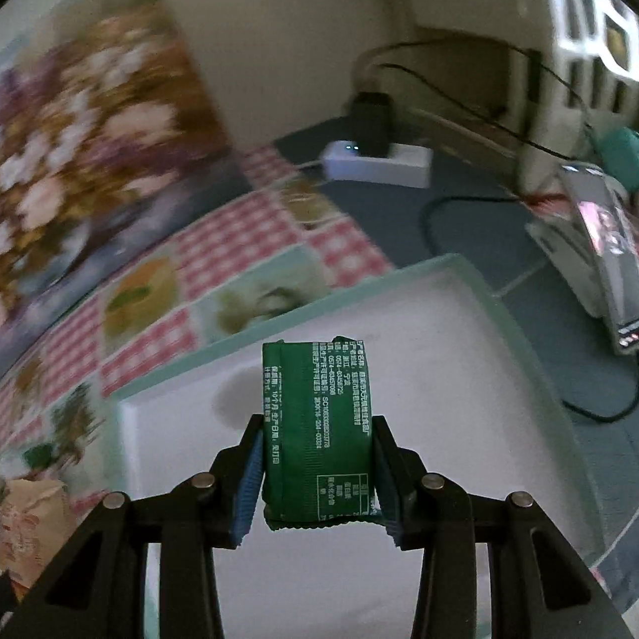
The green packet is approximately 3.9cm in width.
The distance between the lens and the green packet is 10.6cm.
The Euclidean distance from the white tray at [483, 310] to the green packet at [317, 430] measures 15.0cm.
